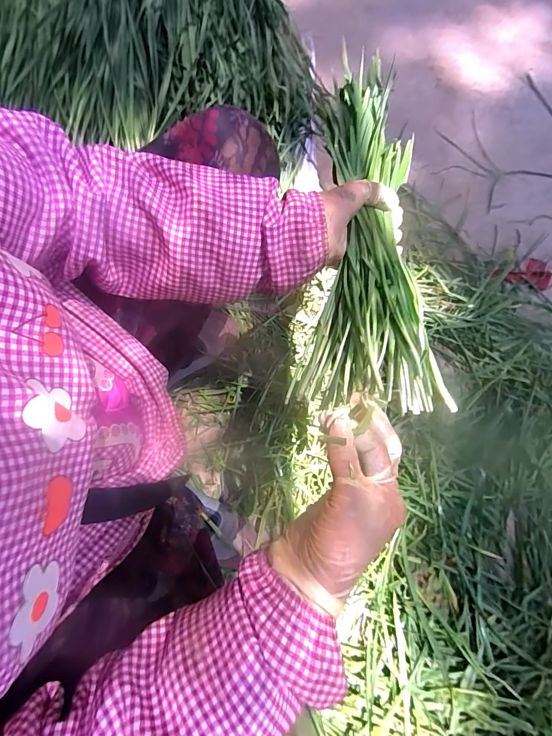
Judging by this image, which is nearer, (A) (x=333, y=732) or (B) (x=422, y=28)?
(A) (x=333, y=732)

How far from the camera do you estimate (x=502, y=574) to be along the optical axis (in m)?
0.608

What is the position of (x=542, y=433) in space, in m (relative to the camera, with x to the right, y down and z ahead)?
(0.484, 0.120, 0.667)

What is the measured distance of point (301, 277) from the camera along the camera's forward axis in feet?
1.070

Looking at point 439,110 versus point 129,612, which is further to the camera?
point 439,110

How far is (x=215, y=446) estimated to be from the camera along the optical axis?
628 mm

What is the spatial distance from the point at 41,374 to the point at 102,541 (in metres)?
0.198

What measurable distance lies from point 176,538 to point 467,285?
672 millimetres

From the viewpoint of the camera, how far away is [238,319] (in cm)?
67.9

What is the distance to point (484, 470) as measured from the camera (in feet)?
2.096

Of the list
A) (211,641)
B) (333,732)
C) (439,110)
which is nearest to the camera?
(211,641)

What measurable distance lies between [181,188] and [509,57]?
1102 millimetres

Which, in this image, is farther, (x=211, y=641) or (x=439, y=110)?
(x=439, y=110)

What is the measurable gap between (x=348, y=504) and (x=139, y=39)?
2.373ft

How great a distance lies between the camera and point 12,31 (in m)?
0.532

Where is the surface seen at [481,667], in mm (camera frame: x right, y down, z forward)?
(306, 448, 550)

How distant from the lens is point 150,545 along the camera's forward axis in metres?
0.393

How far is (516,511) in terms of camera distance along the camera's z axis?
0.640m

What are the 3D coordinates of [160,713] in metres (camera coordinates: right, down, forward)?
(-0.072, 0.212, 0.217)

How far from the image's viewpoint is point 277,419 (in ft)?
1.999

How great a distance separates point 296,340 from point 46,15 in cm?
66.6

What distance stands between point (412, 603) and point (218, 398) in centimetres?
46.2

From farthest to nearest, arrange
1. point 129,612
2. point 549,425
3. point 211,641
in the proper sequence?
point 549,425
point 129,612
point 211,641
